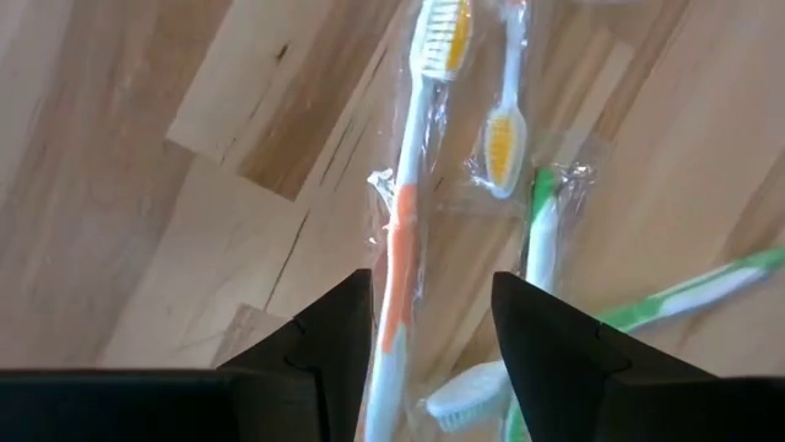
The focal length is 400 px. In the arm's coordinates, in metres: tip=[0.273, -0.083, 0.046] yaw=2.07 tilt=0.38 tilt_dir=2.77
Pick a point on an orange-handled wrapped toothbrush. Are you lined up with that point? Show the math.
Orange-handled wrapped toothbrush: pixel (399, 247)
Spot straight below the gripper: (396, 267)
Error right in the image ≈ 0.002 m
Error up in the image ≈ 0.007 m
Image right, in the arm's axes = (cos(yaw), sin(yaw)) = (cos(2.07), sin(2.07)) = (-0.479, 0.878)
Image up, in the arm's axes = (-sin(yaw), cos(yaw)) = (-0.878, -0.479)
Move = error right × image right + error up × image up = 0.002 × (-0.479, 0.878) + 0.007 × (-0.878, -0.479) = (-0.007, -0.002) m
New position = tip + move = (0.273, -0.083) + (-0.007, -0.002) = (0.266, -0.085) m
Length of the move = √((-0.007)² + (-0.002)²) = 0.007 m
Lined up (within 0.02 m)? 0.007 < 0.02, so yes
